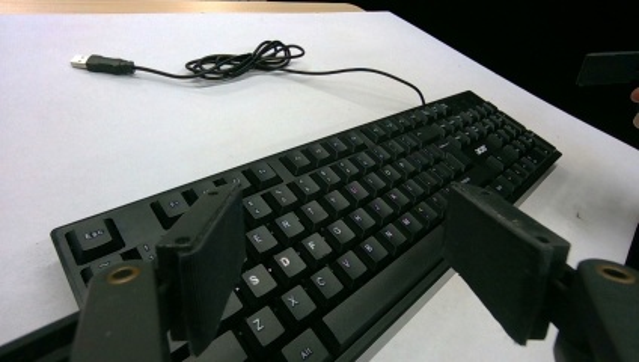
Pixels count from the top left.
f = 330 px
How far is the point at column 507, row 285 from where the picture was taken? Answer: About 7.5 cm
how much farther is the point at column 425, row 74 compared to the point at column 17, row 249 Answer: About 29.9 cm
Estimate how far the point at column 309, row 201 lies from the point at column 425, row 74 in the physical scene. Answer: About 33.4 cm
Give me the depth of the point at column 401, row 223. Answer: About 20.6 cm
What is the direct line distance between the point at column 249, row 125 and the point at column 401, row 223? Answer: About 14.6 cm
